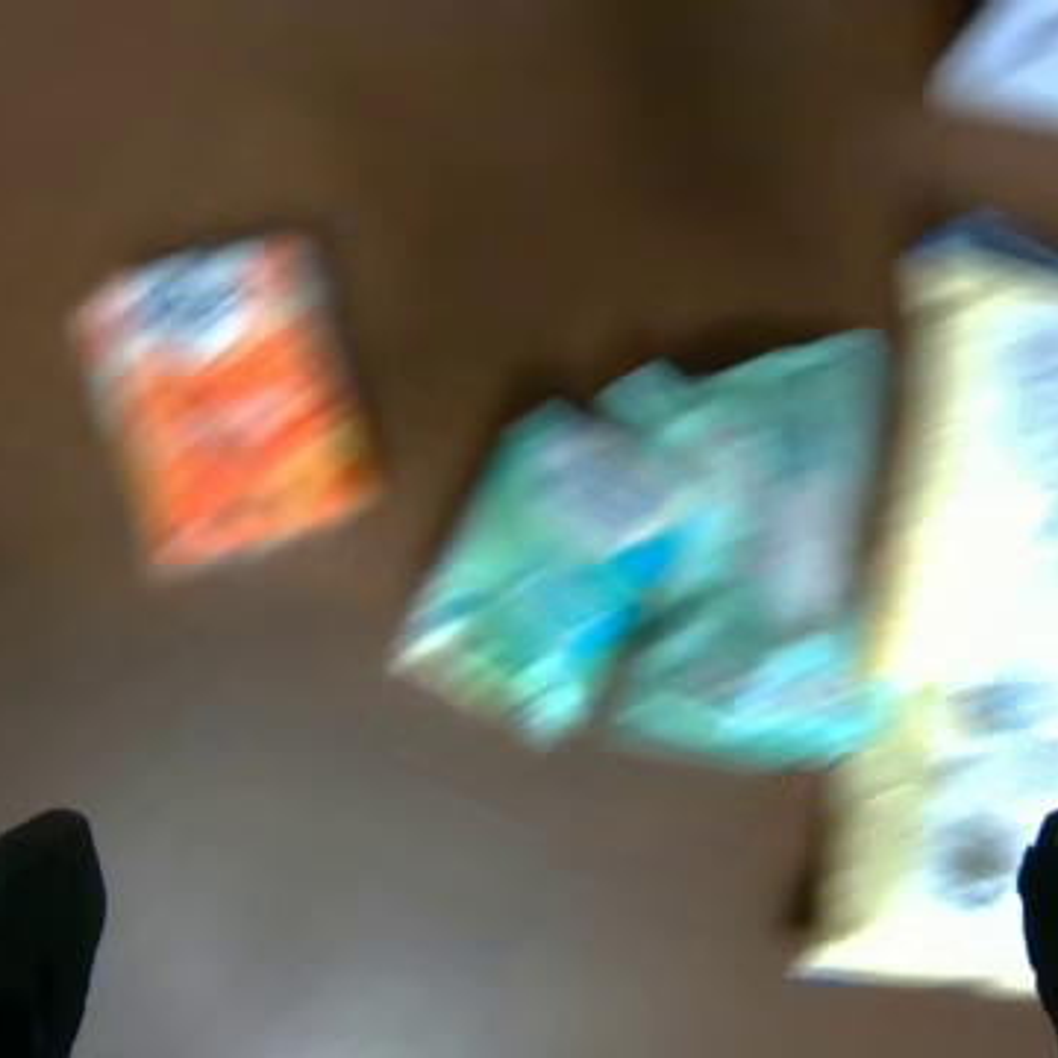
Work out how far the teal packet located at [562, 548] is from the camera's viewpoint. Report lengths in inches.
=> 9.8 in
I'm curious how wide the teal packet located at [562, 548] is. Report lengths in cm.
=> 5.1 cm
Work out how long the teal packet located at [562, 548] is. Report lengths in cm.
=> 9.1 cm
